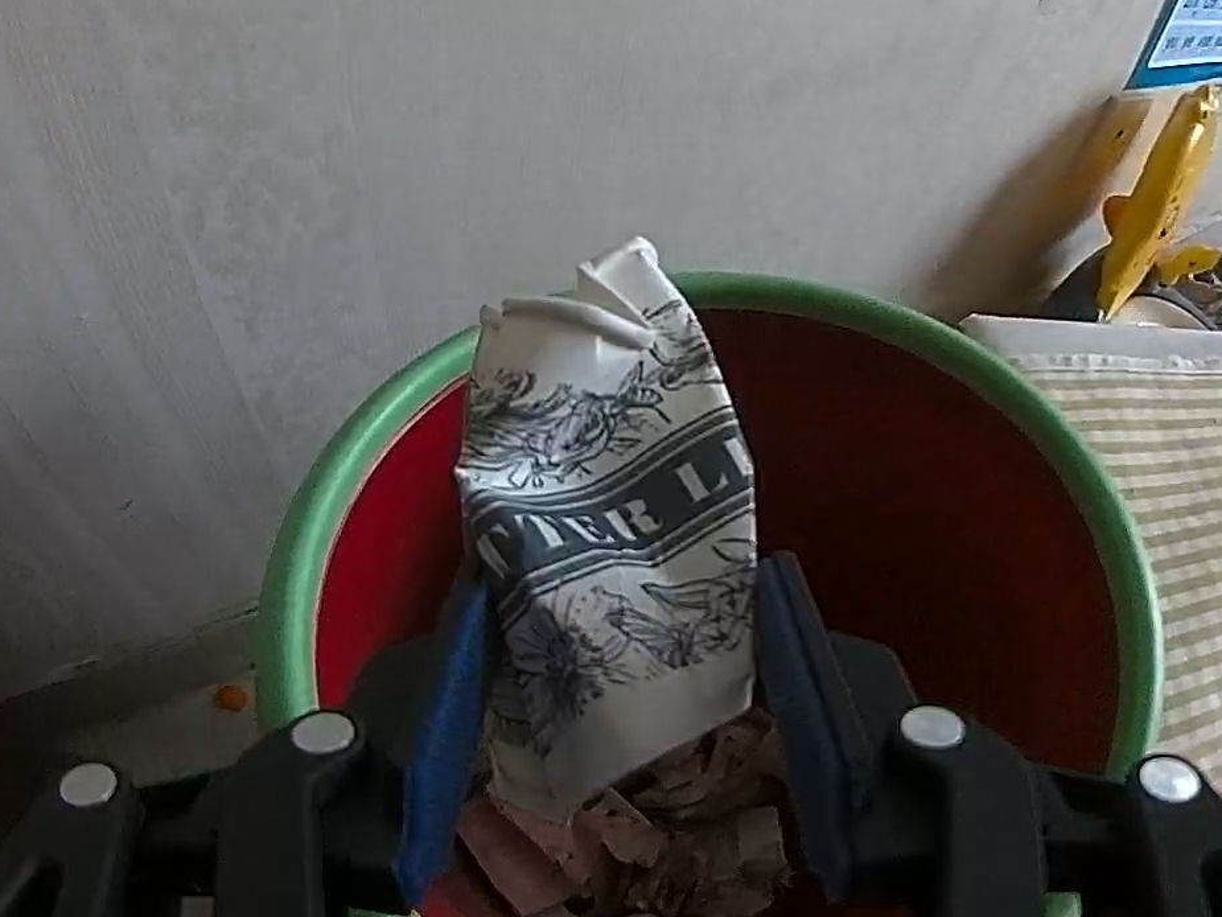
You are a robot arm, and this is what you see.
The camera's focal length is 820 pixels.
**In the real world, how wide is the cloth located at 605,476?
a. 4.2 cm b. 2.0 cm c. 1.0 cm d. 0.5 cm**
a

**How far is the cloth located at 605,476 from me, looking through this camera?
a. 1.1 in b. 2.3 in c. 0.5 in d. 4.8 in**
d

